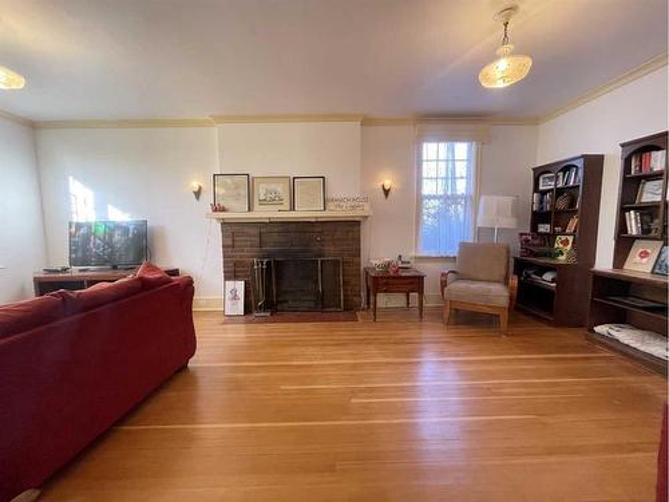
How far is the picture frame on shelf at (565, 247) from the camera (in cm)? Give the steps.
Edges: (564, 234), (564, 260)
Physical size ≈ 29.7 cm
Size in the image = 260 - 234 = 26 px
Focal length ≈ 300 px
Distance = focal length × physical size / size in the image = 300 × 29.7 / 26 = 342.7 cm
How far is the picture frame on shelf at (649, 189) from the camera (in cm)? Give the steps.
Edges: (637, 191), (662, 191)
Physical size ≈ 22.1 cm
Size in the image = 662 - 637 = 25 px
Distance = focal length × physical size / size in the image = 300 × 22.1 / 25 = 265.2 cm
